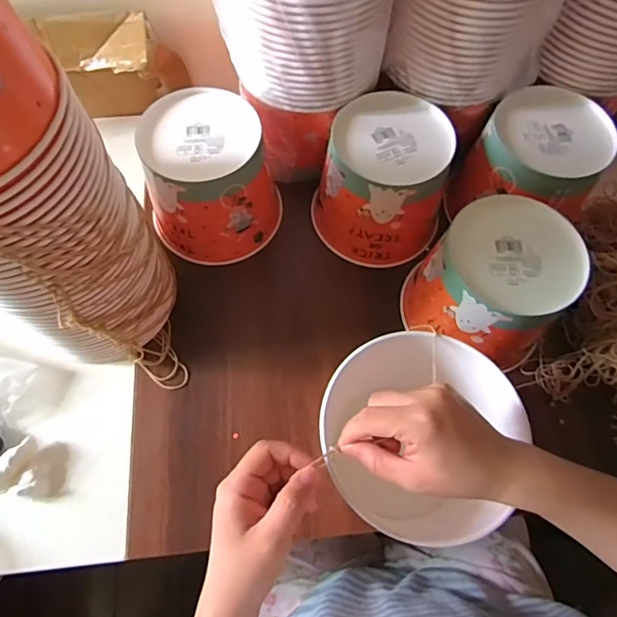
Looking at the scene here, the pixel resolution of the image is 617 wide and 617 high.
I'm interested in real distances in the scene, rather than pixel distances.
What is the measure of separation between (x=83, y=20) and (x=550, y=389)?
0.678 metres

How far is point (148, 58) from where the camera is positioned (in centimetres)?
54.5

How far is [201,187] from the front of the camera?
1.553 feet

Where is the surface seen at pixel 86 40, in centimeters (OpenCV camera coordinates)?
(-26.4, -31.9, 55.1)

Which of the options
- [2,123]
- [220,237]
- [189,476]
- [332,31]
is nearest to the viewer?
[2,123]

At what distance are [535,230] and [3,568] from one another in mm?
607

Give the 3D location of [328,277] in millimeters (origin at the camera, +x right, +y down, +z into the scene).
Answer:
(25, -39, 575)

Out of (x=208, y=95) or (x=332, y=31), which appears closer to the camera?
(x=332, y=31)

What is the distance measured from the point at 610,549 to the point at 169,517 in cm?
37.7

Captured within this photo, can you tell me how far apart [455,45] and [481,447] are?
0.380 meters

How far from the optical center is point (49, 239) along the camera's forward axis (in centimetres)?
33.0

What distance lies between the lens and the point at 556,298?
41.8 centimetres

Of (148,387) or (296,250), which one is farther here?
(296,250)

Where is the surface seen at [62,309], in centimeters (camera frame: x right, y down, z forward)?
(-20.7, 0.1, 39.0)

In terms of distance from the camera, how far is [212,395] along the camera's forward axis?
20.14 inches

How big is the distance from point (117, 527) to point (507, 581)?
0.452 m

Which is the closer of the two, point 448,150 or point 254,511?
point 254,511

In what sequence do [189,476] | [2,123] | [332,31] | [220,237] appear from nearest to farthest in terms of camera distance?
[2,123] → [332,31] → [189,476] → [220,237]

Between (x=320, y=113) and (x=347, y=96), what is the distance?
0.036 m

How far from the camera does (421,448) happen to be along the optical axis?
0.289 metres

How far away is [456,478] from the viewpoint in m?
0.290

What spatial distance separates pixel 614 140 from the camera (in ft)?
1.637

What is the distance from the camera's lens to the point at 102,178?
0.363 metres
